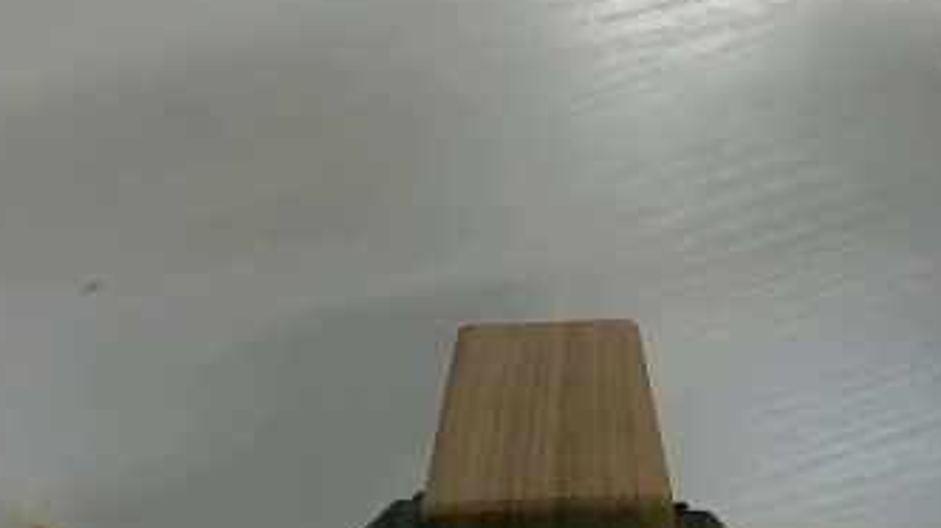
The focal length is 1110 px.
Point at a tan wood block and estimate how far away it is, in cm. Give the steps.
Pixel: (549, 472)
Endpoints: (422, 519), (673, 506)
Apparent span = √((673 - 422)² + (519 - 506)²) = 251 px
Actual span ≈ 3.0 cm
Distance from the camera = focal length × actual span / apparent span = 1110 × 3.0 / 251 = 13.3 cm
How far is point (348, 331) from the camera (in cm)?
25.4
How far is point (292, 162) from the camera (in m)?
0.242
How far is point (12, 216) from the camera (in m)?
0.240
